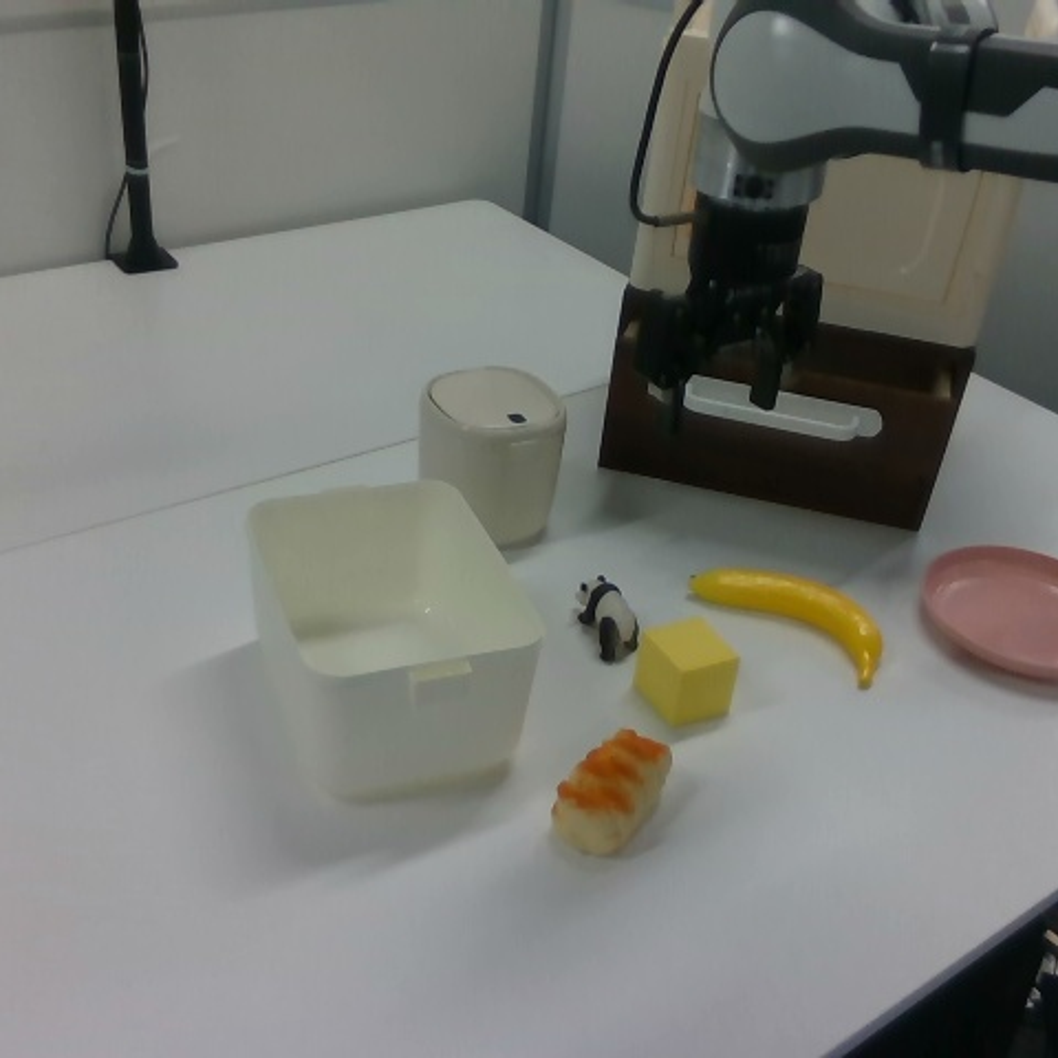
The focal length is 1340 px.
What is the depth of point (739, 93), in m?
0.71
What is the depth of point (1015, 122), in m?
0.63
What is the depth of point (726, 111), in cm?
73.0
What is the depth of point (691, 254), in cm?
90.9
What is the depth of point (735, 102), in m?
0.72
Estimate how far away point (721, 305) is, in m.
0.91
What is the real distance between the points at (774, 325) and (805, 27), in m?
0.28
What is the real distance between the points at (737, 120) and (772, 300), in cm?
22.7
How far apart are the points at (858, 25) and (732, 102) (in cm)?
7.7
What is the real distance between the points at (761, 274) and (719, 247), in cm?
3.3
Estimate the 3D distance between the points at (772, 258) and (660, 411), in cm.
13.1
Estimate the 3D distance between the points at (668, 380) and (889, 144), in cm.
27.4
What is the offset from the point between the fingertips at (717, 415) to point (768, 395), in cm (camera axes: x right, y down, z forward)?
3.9, -1.6, 1.3
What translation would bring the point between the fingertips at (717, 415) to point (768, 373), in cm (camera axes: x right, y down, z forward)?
3.8, -3.1, 0.7
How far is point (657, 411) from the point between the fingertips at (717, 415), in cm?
5.7
